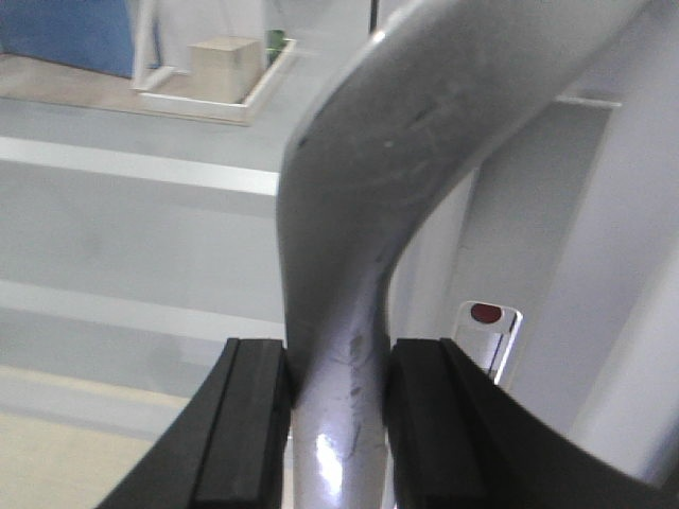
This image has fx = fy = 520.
[INFO] the point at (517, 376) range from camera: 224 millimeters
[INFO] camera depth of the handle near (350, 211): 75 millimeters
[INFO] distance the point at (422, 172) to the handle near (350, 211): 12 millimeters
[INFO] the point at (463, 122)–the point at (517, 376) distance: 186 millimeters
[INFO] depth difference (the point at (650, 50) farther than the point at (519, 77)): 103 millimeters
[INFO] camera-to-point at (463, 122) distance: 65 millimeters
[INFO] lens-to-point at (422, 172) distance: 69 millimeters
